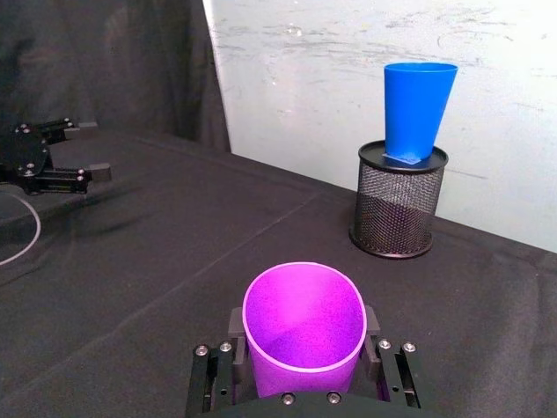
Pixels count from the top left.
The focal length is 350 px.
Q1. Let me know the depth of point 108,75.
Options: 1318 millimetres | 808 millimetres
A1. 808 millimetres

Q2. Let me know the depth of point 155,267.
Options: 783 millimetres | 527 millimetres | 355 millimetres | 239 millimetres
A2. 355 millimetres

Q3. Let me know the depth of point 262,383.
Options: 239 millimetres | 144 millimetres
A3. 144 millimetres

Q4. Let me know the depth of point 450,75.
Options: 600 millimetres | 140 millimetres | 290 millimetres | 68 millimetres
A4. 290 millimetres

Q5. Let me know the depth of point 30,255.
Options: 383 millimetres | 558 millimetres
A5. 383 millimetres

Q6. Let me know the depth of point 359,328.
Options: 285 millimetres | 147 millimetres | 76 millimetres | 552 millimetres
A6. 147 millimetres

